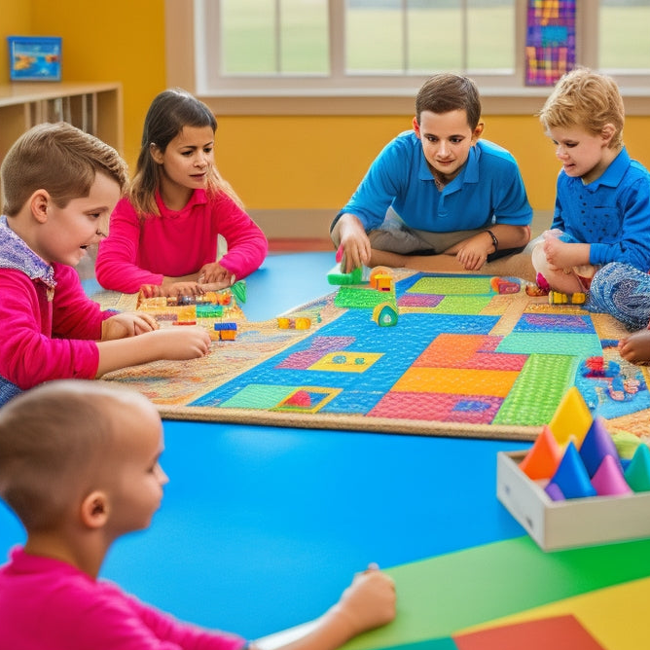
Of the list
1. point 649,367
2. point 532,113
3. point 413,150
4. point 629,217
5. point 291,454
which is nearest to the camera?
point 291,454

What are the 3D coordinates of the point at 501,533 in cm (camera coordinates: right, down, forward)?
(21, 24, 127)

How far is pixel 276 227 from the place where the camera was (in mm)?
4415

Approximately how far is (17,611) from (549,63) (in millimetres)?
3834

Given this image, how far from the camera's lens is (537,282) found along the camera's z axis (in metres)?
2.62

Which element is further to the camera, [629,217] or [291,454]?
[629,217]

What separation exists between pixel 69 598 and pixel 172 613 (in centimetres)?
29

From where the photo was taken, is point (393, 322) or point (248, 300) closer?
point (393, 322)

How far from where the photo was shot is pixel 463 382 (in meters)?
1.82

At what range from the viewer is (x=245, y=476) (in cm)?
147

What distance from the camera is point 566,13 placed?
4221 mm

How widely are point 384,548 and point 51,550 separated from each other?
487mm

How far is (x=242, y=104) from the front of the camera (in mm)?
4348

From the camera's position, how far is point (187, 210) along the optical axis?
2.71m

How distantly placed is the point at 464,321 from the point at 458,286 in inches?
16.4

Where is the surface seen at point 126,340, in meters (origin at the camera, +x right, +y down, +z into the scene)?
(-0.33, 0.03, 1.83)

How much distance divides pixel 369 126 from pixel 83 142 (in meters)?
2.71

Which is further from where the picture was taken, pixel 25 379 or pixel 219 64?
pixel 219 64

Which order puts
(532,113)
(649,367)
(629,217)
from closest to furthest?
(649,367)
(629,217)
(532,113)

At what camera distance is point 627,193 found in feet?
8.11

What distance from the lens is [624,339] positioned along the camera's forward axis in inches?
79.6

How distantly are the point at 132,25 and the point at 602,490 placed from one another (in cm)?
356

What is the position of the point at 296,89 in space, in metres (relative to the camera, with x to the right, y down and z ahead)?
(-0.12, -0.96, 4.45)
